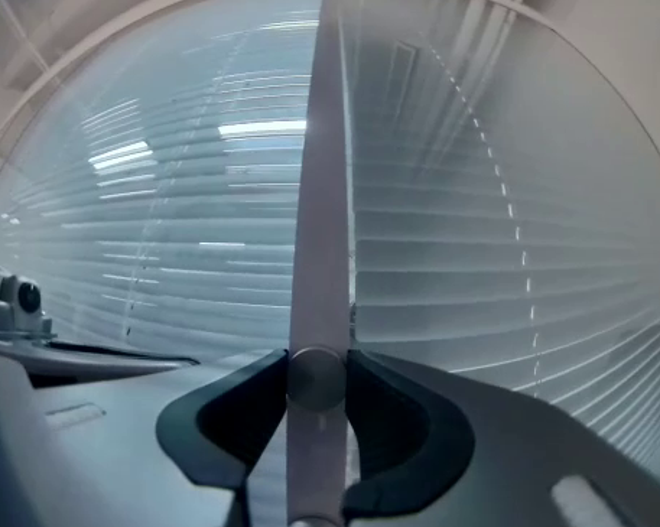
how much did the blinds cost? i can't tell what the blinds cost from a photo.
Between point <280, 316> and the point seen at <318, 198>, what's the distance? The estimated distance from the point seen at <318, 198> to point <280, 316> is 8.8 centimetres.
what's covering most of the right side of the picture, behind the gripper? horizontal window blinds
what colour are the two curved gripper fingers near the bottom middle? they're black.
